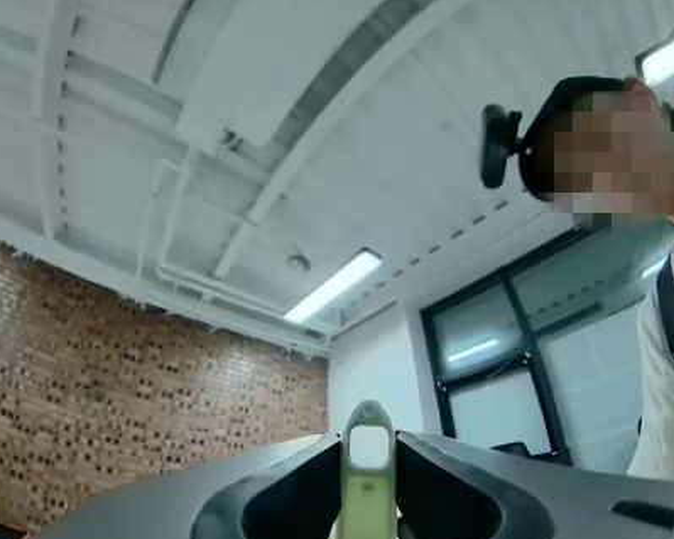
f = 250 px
From where this photo was taken, how far away is pixel 472,315? Tell me briefly.
Pixel 472,315 has a depth from the camera of 2.27 metres.

From where this photo was taken, how far away is pixel 206,396? Tell me briefly.
Pixel 206,396 has a depth from the camera of 2.11 metres.

From where this photo was taken, how far away is pixel 203,303? Tell me briefly.
Pixel 203,303 has a depth from the camera of 2.57 metres.

From where this photo was taken, how far away is pixel 250,424? Tell me briefly.
Pixel 250,424 has a depth from the camera of 2.19 metres.

From where this photo was taken, how far away is pixel 293,203? Tell me briefly.
Pixel 293,203 has a depth from the camera of 2.01 metres.

From where this photo was taken, how far away is pixel 500,377? Tell me briefly.
Pixel 500,377 has a depth from the camera of 1.73 metres.

Quick check: how far is pixel 472,315 from pixel 250,424? Tell me briefly.
The estimated distance from pixel 250,424 to pixel 472,315 is 2.46 metres.

What's the distance from my viewpoint to pixel 223,252? Tell me briefly.
The depth of pixel 223,252 is 2.37 metres.

